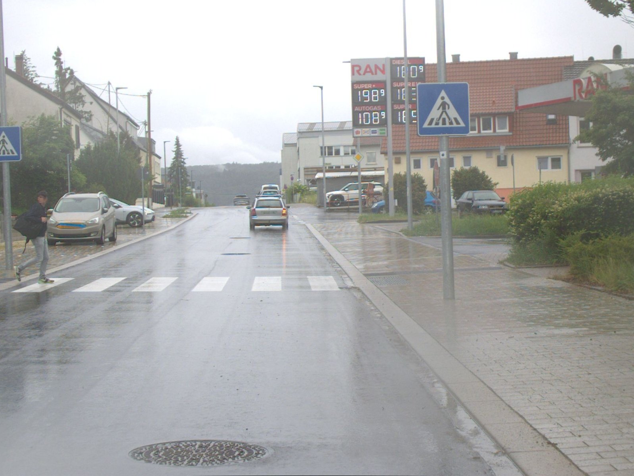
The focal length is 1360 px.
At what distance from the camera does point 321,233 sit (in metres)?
19.6

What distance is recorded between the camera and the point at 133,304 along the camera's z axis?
29831 millimetres

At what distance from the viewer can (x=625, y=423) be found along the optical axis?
29.2 ft

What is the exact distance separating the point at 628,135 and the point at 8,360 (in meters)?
23.7

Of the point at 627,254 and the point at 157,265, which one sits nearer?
the point at 627,254

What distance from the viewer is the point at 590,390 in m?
10.4

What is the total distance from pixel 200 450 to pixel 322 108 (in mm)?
11569

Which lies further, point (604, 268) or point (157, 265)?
point (157, 265)

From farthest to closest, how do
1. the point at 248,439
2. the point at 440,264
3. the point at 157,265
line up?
the point at 157,265, the point at 440,264, the point at 248,439

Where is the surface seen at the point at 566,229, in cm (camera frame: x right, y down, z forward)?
(487, -17, 2658)

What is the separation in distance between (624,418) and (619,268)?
1213 cm

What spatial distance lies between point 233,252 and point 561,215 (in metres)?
9.70

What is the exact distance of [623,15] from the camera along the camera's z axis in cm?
1893

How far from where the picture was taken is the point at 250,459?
8064mm

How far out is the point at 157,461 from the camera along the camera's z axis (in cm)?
813

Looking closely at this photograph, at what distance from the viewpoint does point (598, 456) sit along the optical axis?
25.8 ft

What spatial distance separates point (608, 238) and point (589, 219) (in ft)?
1.64

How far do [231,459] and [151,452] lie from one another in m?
0.58

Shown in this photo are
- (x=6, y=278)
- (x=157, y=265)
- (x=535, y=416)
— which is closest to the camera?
(x=535, y=416)

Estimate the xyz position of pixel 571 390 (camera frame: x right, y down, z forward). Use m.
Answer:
(1.97, 1.17, 10.55)

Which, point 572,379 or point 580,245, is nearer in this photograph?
point 572,379

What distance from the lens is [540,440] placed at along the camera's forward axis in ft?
27.9

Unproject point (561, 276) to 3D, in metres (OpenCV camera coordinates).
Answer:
(4.06, 0.64, 22.65)
